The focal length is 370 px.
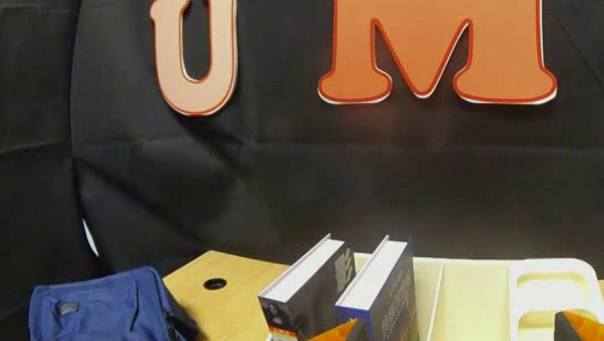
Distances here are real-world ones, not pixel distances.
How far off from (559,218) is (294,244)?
518mm

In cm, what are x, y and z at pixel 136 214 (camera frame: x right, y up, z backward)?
(-49.1, -13.7, -96.0)

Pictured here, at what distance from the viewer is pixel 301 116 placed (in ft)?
2.006

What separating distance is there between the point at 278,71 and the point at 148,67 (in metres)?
0.376

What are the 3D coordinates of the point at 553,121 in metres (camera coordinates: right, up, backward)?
(0.345, 0.079, -0.415)

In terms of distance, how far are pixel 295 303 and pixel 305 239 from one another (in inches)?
16.60

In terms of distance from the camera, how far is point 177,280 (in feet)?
2.585

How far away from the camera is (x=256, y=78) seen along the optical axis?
0.637 m

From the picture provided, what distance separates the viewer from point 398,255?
1.156ft

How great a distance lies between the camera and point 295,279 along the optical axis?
0.331 metres

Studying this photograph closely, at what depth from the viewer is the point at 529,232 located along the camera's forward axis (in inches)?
19.32

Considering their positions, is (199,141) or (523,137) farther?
(199,141)

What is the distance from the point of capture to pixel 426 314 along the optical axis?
0.439 m

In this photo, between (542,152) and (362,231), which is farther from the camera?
(362,231)

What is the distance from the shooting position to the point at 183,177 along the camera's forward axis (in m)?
0.807

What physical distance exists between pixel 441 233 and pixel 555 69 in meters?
0.352

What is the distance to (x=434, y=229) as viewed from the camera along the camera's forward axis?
0.569 metres

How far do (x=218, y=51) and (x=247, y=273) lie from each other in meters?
0.515

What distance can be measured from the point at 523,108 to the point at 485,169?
0.121 metres

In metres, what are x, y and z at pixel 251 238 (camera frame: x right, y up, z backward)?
(-0.119, -0.165, -0.795)

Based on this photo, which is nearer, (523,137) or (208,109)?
(523,137)
